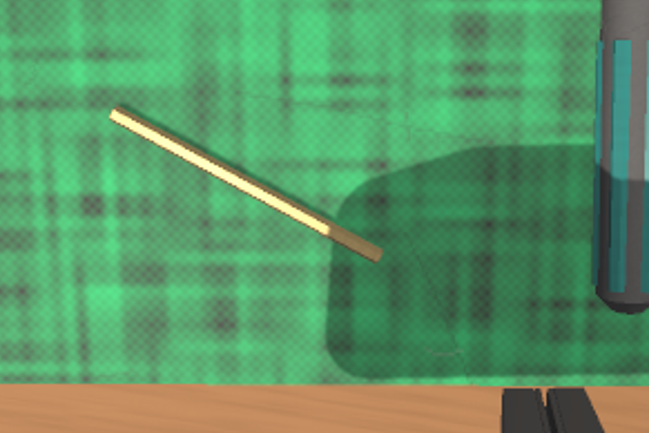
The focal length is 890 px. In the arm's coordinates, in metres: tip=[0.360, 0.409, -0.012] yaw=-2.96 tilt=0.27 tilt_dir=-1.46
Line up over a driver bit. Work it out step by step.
Driver bit: at (246, 184)
Spot straight below the gripper: (514, 360)
Gap right in the picture: about -0.051 m
Gap up in the picture: about 0.036 m
Picture right, in the arm's axes = (cos(yaw), sin(yaw)) = (cos(-2.96), sin(-2.96)) = (-0.984, -0.181)
Picture up, in the arm's axes = (-sin(yaw), cos(yaw)) = (0.181, -0.984)
Move = gap right * picture right + gap up * picture up = -0.051 * (-0.984, -0.181) + 0.036 * (0.181, -0.984) = (0.057, -0.026) m
Target = tip + move = (0.360, 0.409) + (0.057, -0.026) = (0.417, 0.383) m
Distance to move = sqrt(0.057^2 + (-0.026)^2) = 0.063 m
Lined up already (within 0.02 m)? 0.063 >= 0.02, so no
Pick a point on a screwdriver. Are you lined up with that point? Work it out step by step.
Screwdriver: at (634, 110)
Spot straight below the gripper: (514, 360)
Gap right in the picture: about 0.018 m
Gap up in the picture: about 0.050 m
Picture right, in the arm's axes = (cos(yaw), sin(yaw)) = (cos(-2.96), sin(-2.96)) = (-0.984, -0.181)
Picture up, in the arm's axes = (-sin(yaw), cos(yaw)) = (0.181, -0.984)
Move = gap right * picture right + gap up * picture up = 0.018 * (-0.984, -0.181) + 0.050 * (0.181, -0.984) = (-0.009, -0.052) m
Target = tip + move = (0.360, 0.409) + (-0.009, -0.052) = (0.351, 0.357) m
Distance to move = sqrt((-0.009)^2 + (-0.052)^2) = 0.053 m
Lined up (within 0.02 m)? 0.053 >= 0.02, so no
